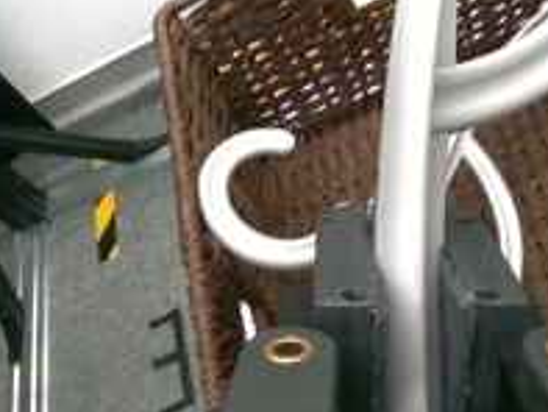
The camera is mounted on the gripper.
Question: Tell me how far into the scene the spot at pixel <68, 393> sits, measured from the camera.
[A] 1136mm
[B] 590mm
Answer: [A]

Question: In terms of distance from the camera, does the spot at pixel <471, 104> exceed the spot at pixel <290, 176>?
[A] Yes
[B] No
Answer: [B]

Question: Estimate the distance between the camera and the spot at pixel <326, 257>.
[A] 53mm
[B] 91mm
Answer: [B]

